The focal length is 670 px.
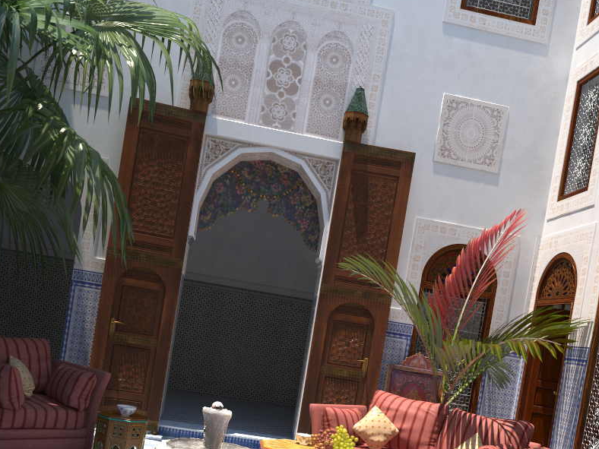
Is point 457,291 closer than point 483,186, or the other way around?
point 457,291

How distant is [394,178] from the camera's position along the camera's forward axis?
5.42 metres

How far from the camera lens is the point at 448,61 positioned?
225 inches

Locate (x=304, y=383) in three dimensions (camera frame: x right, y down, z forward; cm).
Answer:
(4, 125, 519)

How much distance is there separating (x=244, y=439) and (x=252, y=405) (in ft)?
7.55

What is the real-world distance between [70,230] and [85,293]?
561 millimetres

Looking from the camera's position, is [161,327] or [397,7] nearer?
[161,327]

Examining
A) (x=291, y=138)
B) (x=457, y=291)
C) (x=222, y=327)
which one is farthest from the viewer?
(x=222, y=327)

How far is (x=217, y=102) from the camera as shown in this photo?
5.47m

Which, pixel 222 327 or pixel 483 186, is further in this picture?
pixel 222 327

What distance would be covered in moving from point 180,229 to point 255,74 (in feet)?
4.42

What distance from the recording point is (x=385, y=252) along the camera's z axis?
17.5 ft

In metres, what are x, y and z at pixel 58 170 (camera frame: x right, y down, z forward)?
(-1.76, -0.38, 5.08)

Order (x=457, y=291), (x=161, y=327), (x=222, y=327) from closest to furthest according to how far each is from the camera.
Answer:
(x=457, y=291), (x=161, y=327), (x=222, y=327)

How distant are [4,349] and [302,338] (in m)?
4.47

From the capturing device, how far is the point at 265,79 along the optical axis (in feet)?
18.1

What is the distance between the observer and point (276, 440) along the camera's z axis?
380cm

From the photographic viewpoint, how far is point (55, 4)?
3.90 m

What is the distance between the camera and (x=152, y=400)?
16.4ft

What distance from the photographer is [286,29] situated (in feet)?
18.4

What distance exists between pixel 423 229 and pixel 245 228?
312 cm

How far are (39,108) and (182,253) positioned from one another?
5.60ft

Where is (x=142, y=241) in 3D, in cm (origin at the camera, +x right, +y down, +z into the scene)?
(-119, 13, 515)
